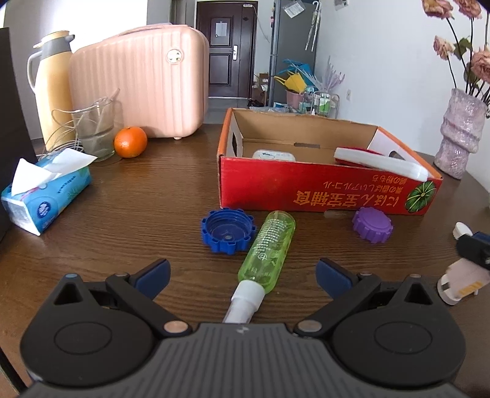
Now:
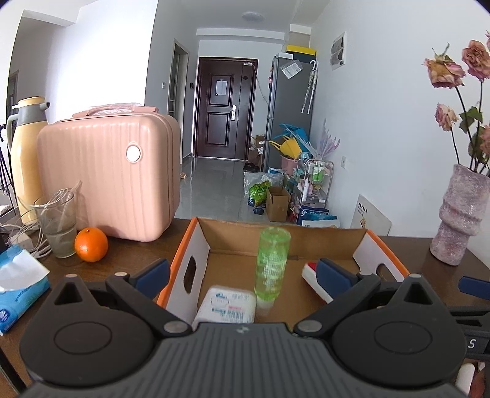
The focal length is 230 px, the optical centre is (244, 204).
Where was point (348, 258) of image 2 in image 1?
hidden
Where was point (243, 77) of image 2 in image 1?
[243, 18]
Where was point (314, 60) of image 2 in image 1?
[317, 1]
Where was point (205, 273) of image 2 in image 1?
[242, 154]
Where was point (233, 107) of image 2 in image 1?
[235, 47]
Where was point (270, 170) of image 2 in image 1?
[275, 104]
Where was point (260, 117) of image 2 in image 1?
[262, 56]
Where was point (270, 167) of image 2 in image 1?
[275, 102]
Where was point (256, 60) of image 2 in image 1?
[256, 2]
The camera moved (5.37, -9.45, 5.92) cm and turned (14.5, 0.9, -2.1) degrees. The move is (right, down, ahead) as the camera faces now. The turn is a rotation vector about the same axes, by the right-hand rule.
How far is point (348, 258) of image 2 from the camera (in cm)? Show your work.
Match in image 1: hidden, so can't triangulate
Depth by eye ≈ 41.4 cm
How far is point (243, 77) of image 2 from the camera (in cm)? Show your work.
Match in image 1: (243, 18)
Lens distortion: too large to triangulate
Depth by eye ≈ 399.8 cm
